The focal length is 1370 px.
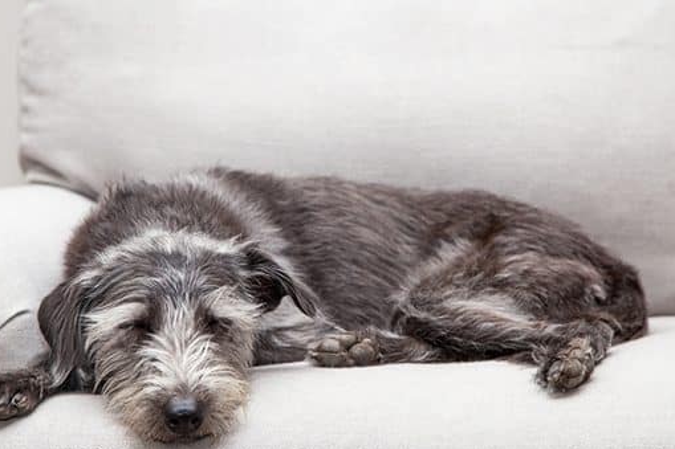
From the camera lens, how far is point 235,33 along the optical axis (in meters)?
3.69

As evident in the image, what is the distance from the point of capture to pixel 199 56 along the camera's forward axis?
370cm

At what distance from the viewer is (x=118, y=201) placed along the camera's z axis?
3.20m

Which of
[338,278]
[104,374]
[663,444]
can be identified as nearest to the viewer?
[663,444]

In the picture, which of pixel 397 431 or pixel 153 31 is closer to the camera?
pixel 397 431

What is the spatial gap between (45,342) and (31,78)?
1132 mm

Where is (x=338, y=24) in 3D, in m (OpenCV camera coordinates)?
(0.00, -0.54, 3.66)

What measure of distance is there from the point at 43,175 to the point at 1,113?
2.66 feet

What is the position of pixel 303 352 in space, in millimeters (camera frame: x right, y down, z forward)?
(-79, 295, 3134)

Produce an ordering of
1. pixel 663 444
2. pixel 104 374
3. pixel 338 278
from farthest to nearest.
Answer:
pixel 338 278
pixel 104 374
pixel 663 444

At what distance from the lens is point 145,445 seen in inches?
98.0

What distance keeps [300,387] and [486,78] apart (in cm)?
122

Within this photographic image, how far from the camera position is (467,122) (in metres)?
3.54

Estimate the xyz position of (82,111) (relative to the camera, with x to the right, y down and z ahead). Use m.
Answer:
(-0.70, -0.31, 3.75)

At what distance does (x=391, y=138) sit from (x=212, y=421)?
129 centimetres

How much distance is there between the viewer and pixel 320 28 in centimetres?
366

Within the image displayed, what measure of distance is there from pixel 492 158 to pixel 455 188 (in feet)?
0.41

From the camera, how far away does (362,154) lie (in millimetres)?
3612

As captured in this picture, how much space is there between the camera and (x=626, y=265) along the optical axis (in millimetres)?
3282

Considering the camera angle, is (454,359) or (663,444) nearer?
(663,444)

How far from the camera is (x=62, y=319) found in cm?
281

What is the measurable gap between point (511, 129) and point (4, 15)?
6.17 ft

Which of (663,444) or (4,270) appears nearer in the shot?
(663,444)
